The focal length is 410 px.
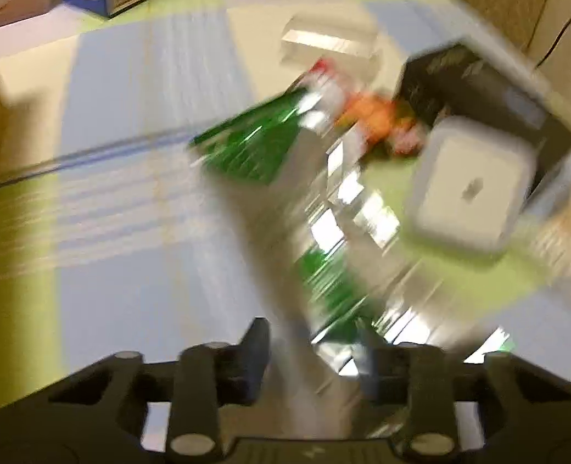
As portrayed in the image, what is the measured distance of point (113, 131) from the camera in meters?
0.258

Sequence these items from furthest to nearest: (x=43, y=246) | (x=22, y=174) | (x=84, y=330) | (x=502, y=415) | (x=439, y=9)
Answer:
(x=439, y=9)
(x=22, y=174)
(x=43, y=246)
(x=84, y=330)
(x=502, y=415)

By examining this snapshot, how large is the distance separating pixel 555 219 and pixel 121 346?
263 millimetres

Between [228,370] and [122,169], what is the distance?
0.184 meters

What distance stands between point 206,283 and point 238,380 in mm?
115

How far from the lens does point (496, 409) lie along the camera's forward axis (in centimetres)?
6.9

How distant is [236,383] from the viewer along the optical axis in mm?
94

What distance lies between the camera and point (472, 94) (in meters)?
0.244

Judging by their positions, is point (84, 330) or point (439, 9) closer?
point (84, 330)

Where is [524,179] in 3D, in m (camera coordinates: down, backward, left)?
(-0.029, -0.197, -0.132)

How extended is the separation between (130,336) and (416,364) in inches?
5.69

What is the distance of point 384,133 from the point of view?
9.27 inches

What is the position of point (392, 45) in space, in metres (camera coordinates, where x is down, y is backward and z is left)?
(-0.175, -0.345, -0.098)

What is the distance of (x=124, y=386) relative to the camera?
7.9 centimetres

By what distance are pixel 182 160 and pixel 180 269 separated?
0.251 feet

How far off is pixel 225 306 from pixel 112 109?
0.173 m

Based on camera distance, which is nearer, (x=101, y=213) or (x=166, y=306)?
(x=166, y=306)

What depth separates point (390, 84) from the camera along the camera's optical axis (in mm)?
310

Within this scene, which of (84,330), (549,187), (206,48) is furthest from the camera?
(206,48)

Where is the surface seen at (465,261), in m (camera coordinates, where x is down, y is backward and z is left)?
(0.018, -0.223, -0.105)

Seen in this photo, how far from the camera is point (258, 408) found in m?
0.171

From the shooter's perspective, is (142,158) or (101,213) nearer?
(101,213)

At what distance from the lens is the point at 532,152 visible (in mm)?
218
